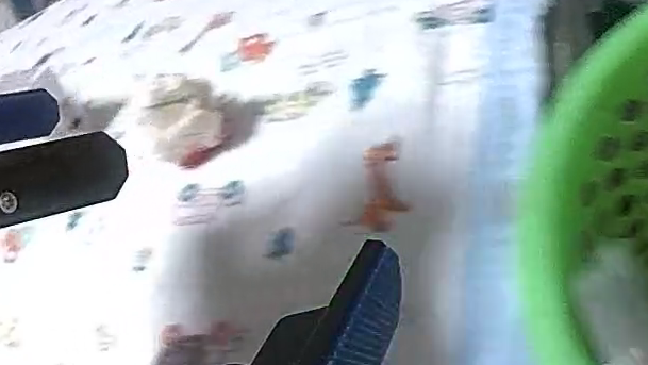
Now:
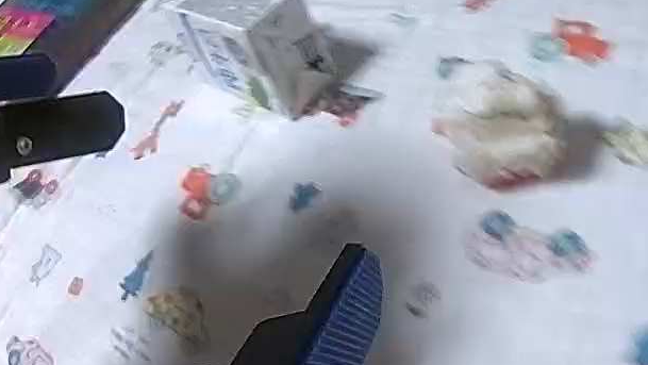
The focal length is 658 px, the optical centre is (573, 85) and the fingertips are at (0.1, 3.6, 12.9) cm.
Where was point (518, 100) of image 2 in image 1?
[170, 88]
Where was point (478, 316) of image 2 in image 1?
[176, 258]
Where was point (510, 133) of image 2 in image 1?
[177, 116]
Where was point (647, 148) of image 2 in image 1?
[291, 106]
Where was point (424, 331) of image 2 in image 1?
[145, 280]
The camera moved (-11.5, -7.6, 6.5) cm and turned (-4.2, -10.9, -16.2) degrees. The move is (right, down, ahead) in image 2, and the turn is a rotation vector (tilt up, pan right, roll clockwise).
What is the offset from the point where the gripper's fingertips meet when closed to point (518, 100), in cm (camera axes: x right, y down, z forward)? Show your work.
Same point in image 1: (170, 88)
Lens distortion: too large to triangulate
Depth ≈ 26.2 cm
Right of the camera = (x − centre x) × depth / focal length = (518 − 573) × 26.2 / 658 = -2.2 cm
Down from the camera = (y − centre y) × depth / focal length = (100 − 85) × 26.2 / 658 = 0.6 cm
From the fingertips = (right, down, depth) − fingertips = (-2.2, 0.6, 26.2) − (0.1, 3.6, 12.9) = (-2.3, -3.0, 13.3) cm
Between the fingers? no
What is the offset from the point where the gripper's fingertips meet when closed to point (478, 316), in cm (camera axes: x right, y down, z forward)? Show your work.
Same point in image 1: (176, 258)
Lens distortion: significant, but it mostly cancels in the depth
With the camera's turn undone = (176, 258) rotated by (4.2, 10.9, 16.2) degrees = (311, 106)
Parallax in y = 106 − 316 = -210 px
Pixels from centre = 106 − 85 = 21 px
Depth = (focal length × move down − pixels from centre × move ahead) / parallax = (658 × (-7.6) − 21 × 6.5) / (-210) = (-5000.8 − 136.5) / (-210) = -5137.3 / (-210) = 24.5 cm
Right of the camera ≈ -3.7 cm
Down from the camera ≈ 9.1 cm
From the fingertips = (right, down, depth) − fingertips = (-3.7, 9.1, 24.5) − (0.1, 3.6, 12.9) = (-3.8, 5.5, 11.6) cm
Between the fingers? no
